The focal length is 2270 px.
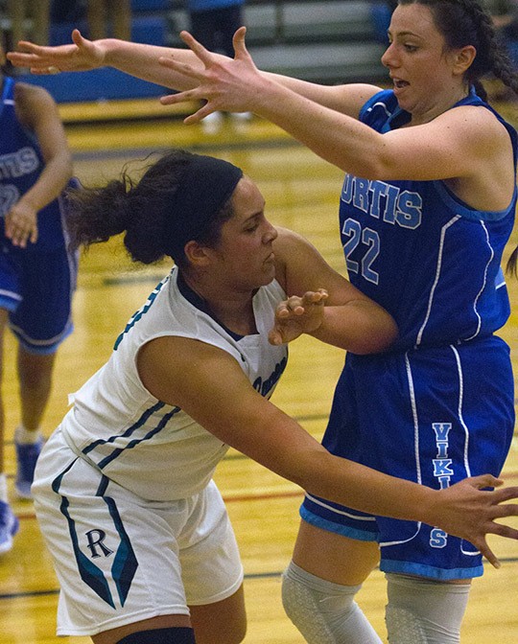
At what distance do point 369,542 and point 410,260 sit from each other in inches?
33.9

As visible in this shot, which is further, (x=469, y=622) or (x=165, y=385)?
(x=469, y=622)

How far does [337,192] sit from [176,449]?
12.0 metres

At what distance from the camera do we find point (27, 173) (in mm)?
8047

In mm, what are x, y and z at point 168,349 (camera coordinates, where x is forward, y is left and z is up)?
(4578, 183, -55)

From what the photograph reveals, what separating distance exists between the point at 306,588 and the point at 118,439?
685 millimetres

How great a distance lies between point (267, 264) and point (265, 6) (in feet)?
62.7

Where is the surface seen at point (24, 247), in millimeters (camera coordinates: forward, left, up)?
(8172, 844, 267)

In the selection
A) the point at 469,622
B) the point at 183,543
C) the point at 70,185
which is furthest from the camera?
the point at 70,185

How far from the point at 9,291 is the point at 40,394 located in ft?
2.89

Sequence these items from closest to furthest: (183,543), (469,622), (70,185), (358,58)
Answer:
(183,543)
(469,622)
(70,185)
(358,58)

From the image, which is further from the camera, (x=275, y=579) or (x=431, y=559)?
(x=275, y=579)

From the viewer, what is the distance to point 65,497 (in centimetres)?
493

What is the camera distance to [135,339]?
4734 millimetres

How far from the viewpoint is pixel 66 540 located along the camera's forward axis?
493cm

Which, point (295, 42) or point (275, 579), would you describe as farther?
point (295, 42)

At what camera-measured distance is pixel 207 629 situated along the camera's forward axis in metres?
5.51

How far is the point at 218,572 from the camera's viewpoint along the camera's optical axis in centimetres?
539

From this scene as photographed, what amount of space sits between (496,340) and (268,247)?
0.57 metres

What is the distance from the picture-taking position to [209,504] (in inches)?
213

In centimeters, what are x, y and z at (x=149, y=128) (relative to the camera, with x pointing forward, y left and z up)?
(2142, 104, 182)

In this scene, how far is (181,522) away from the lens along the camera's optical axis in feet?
16.7

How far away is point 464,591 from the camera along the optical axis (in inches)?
184
